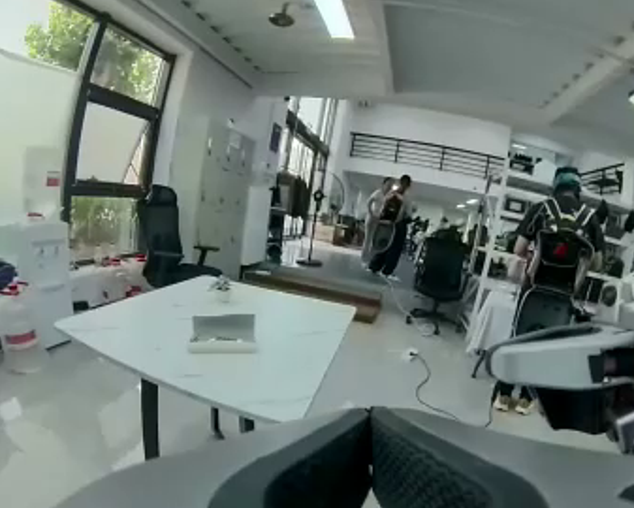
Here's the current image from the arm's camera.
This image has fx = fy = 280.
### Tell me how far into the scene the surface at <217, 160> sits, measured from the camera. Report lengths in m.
2.907

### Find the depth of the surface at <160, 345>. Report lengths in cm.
64.0

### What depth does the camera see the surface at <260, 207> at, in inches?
152.7

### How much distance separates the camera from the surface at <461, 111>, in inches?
122.1

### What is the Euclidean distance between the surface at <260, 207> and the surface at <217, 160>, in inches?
42.0

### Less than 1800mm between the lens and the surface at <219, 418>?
yes

